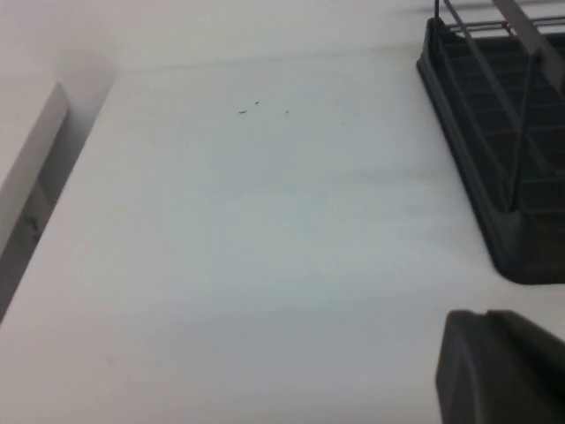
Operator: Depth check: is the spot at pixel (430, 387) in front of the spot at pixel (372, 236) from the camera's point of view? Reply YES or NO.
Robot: YES.
